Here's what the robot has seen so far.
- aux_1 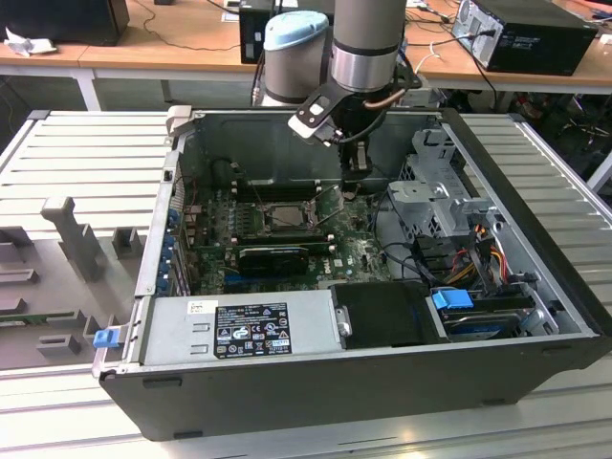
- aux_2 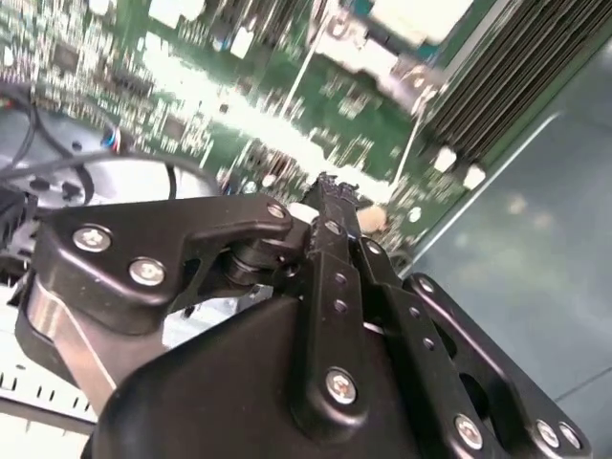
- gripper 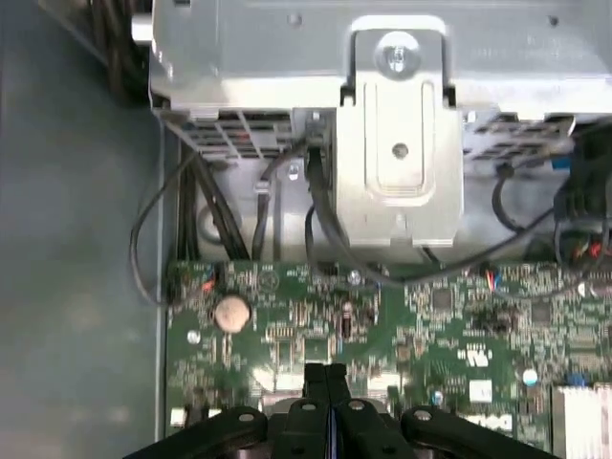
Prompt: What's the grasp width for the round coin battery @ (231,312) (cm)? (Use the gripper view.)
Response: 2.1

